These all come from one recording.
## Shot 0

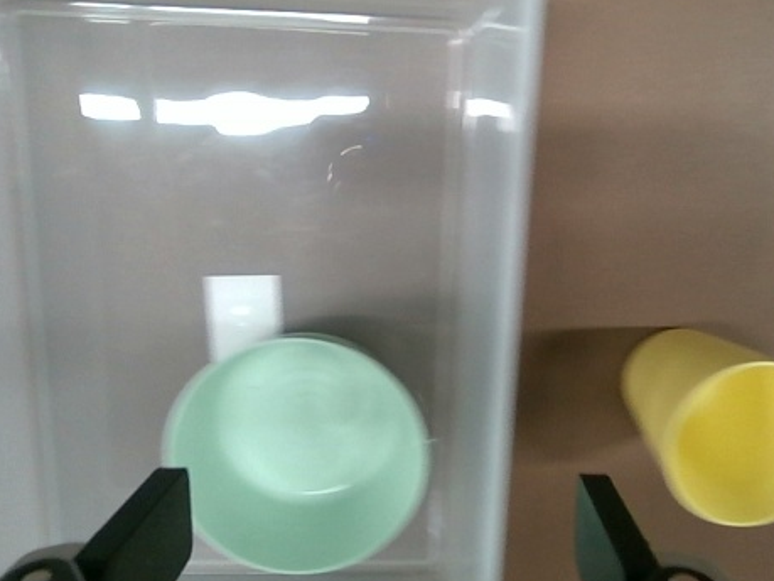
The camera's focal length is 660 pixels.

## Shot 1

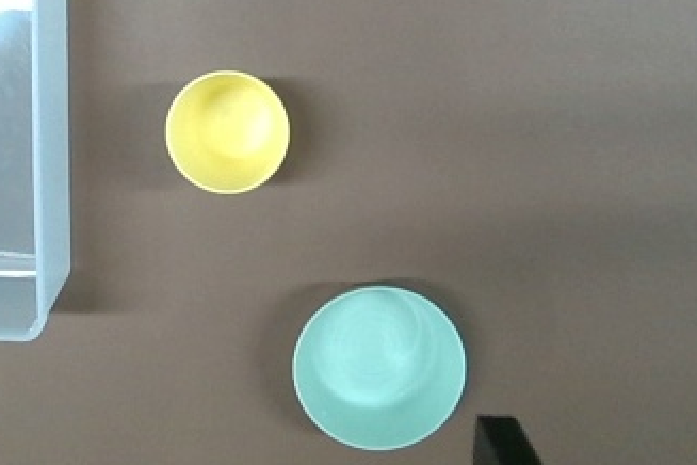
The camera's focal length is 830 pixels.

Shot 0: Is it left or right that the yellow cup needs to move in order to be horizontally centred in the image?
left
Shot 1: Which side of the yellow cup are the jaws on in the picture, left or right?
right
